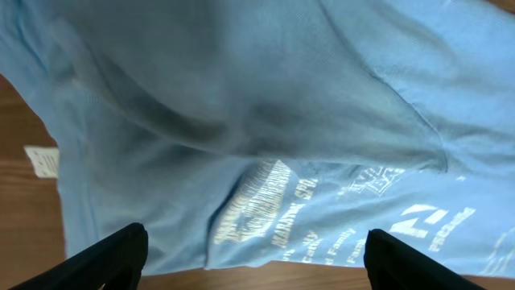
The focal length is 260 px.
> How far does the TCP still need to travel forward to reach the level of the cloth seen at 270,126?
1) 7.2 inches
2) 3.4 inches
2
